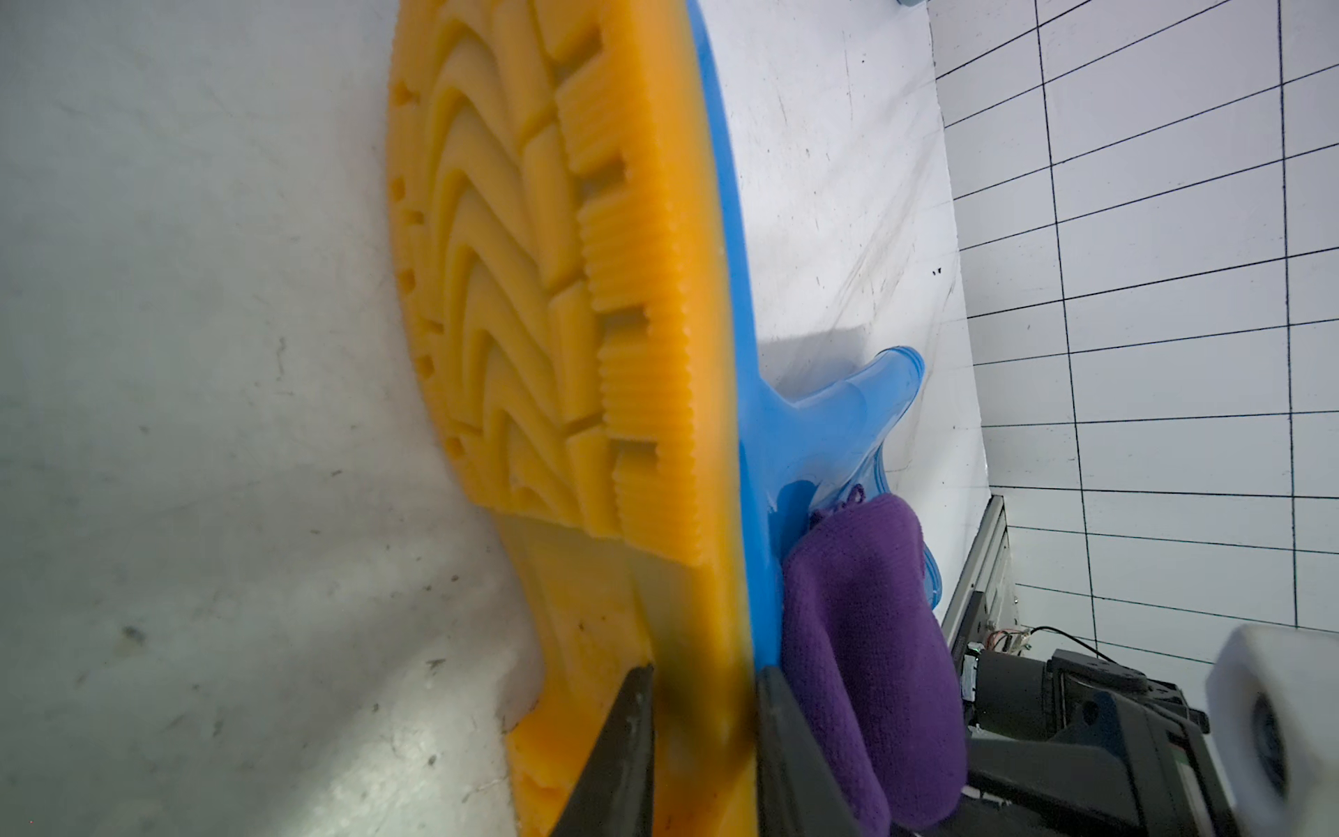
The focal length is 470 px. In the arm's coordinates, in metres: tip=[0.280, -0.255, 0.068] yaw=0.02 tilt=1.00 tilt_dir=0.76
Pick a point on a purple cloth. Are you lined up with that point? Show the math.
Purple cloth: pixel (862, 637)
Spot straight below the gripper: (569, 641)
Error right in the picture ≈ 0.060 m
Error up in the picture ≈ -0.002 m
Picture right, in the arm's axes = (cos(yaw), sin(yaw)) = (cos(0.02), sin(0.02)) = (1.000, 0.020)
Picture up, in the arm's axes = (-sin(yaw), cos(yaw)) = (-0.020, 1.000)
Move = error right × picture right + error up × picture up = 0.060 × (1.000, 0.020) + (-0.002) × (-0.020, 1.000) = (0.060, -0.001) m
Target = tip + move = (0.280, -0.255) + (0.060, -0.001) = (0.340, -0.256) m
Distance to move = √(0.060² + (-0.001)²) = 0.060 m
Lined up (within 0.02 m)? 0.060 ≥ 0.02, so no
